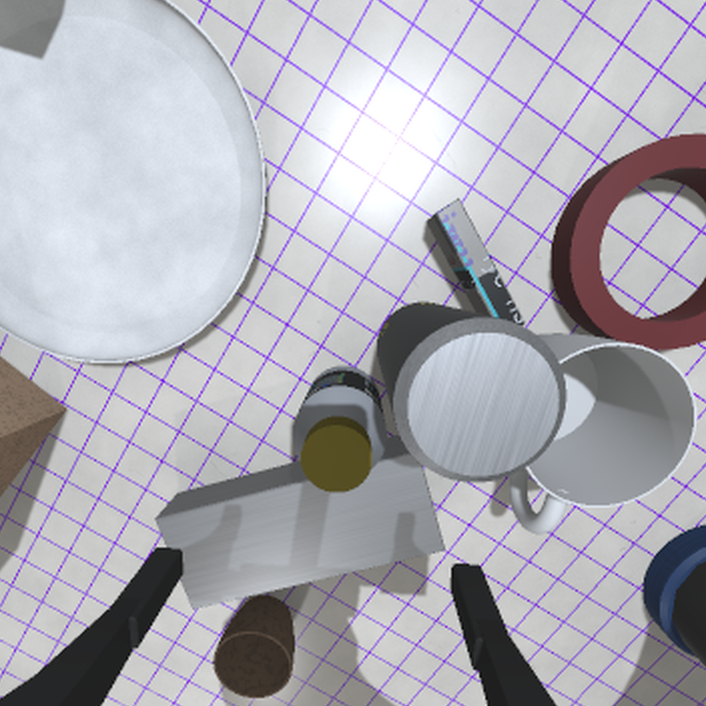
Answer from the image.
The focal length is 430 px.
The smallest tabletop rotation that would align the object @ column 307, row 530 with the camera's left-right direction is 16°.
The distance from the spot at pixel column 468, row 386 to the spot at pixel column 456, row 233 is 11.7 cm.
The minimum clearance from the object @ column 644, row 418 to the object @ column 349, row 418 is 5.7 cm.
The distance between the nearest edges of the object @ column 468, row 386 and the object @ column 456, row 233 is 1.1 cm.
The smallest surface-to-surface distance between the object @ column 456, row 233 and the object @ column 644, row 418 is 1.0 cm.
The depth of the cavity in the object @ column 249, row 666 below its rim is 3.4 cm.
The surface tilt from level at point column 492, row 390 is 0°.
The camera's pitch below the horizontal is 81°.
